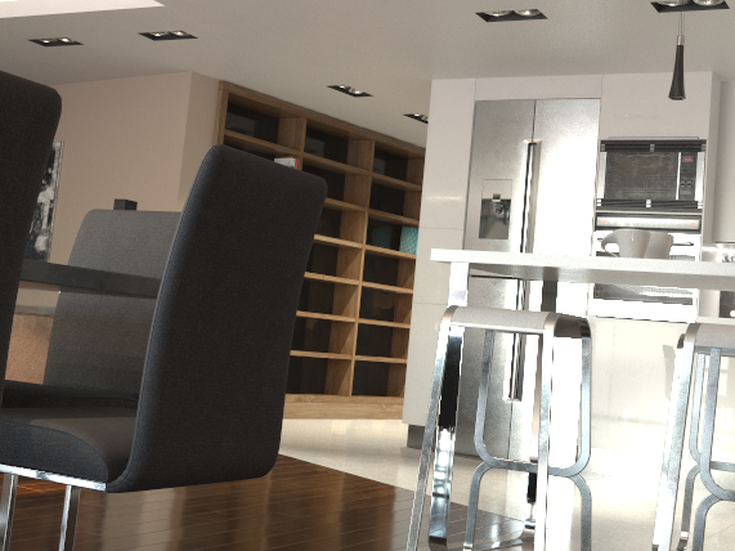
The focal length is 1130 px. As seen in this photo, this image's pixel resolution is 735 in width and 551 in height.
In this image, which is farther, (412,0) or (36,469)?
(412,0)

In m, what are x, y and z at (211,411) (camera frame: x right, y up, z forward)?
(-0.26, -0.23, 1.93)

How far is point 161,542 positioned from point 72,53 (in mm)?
5261

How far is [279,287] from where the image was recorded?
2060 millimetres

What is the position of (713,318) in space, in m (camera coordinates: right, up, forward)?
(2.05, -0.25, 6.70)

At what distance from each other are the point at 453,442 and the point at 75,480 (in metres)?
2.03

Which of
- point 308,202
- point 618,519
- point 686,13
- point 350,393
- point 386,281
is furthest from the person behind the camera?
point 386,281

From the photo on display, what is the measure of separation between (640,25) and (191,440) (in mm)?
4798

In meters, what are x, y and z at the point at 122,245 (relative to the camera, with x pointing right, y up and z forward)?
(-0.65, 0.08, 3.03)

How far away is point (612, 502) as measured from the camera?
5.56 m

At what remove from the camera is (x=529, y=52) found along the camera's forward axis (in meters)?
6.80

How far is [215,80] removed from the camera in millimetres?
8379

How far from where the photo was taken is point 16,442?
1.91 m

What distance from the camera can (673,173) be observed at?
6.90m

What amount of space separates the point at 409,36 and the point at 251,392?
4986mm

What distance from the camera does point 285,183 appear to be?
1986mm

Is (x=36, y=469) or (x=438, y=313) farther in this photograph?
(x=438, y=313)

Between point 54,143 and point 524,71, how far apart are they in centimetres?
395

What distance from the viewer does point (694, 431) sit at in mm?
4280

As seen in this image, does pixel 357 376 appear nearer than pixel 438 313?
No

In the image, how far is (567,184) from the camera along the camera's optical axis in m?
7.21

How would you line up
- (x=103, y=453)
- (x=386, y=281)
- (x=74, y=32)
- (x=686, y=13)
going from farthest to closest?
(x=386, y=281), (x=74, y=32), (x=686, y=13), (x=103, y=453)

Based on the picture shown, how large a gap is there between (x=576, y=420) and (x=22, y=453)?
551 centimetres
